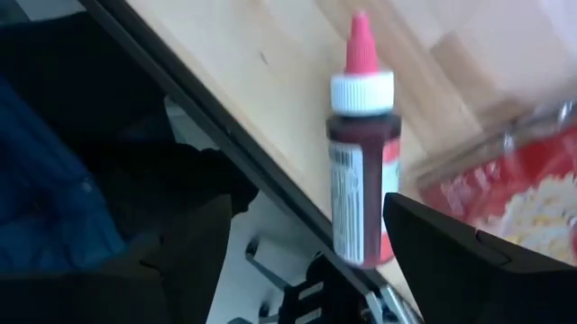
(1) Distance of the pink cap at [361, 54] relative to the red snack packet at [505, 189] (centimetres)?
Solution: roughly 10.1 cm
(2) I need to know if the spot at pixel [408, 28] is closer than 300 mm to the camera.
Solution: yes
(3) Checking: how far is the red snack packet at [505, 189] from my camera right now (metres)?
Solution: roughly 0.147 m
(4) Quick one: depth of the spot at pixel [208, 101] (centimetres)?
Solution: roughly 17.1 cm
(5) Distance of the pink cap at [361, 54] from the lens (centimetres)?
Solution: roughly 12.6 cm
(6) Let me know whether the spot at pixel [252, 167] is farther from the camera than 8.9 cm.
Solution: yes
